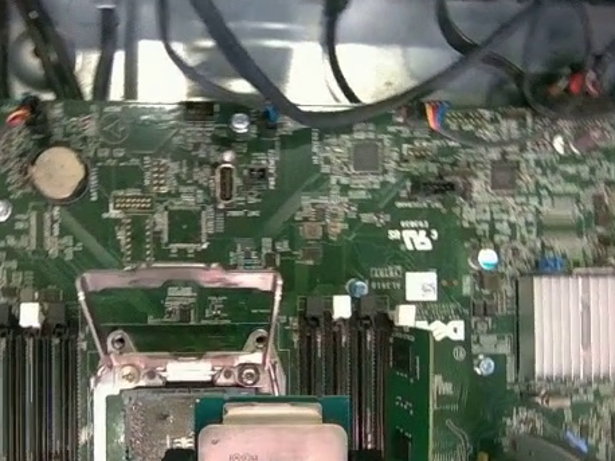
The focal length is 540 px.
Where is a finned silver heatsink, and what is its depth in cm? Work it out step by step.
Position in the image: (576, 317)
Opposite edges: (578, 274), (578, 381)
Span in pixels = 381 - 274 = 107 px
Physical span ≈ 4.2 cm
Depth = focal length · physical span / span in pixels = 540 · 4.2 / 107 = 21.2 cm
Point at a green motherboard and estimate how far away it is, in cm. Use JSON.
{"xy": [427, 256], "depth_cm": 21.8}
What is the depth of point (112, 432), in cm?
20.8
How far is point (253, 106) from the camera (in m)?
0.216
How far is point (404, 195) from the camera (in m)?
0.219
